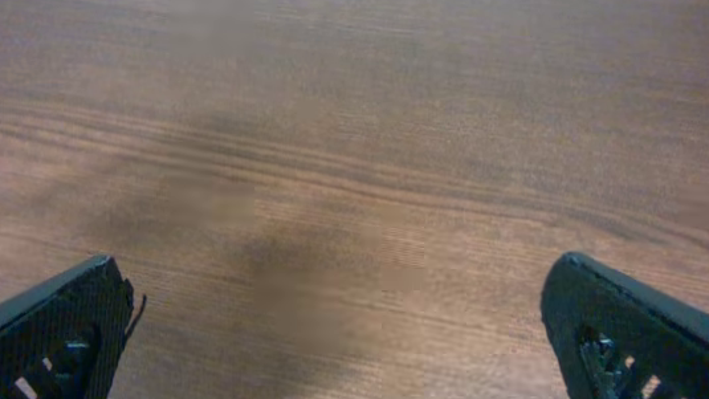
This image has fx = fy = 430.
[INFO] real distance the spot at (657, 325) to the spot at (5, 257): 30.1 cm
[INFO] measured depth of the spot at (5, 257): 23.7 cm
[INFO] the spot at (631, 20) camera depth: 40.4 cm
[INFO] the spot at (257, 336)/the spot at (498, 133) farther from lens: the spot at (498, 133)
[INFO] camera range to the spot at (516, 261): 25.2 cm
